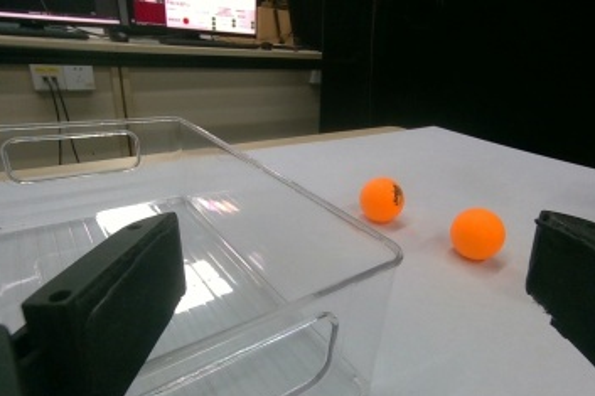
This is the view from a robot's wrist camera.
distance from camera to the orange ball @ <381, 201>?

31.5 cm

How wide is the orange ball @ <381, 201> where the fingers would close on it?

3.8 cm

